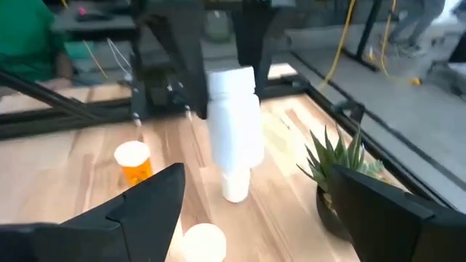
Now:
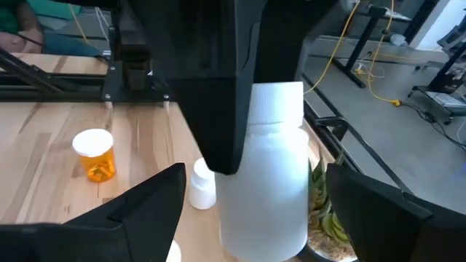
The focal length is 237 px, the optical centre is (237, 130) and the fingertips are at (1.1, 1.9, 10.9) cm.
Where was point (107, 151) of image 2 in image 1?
[145, 160]
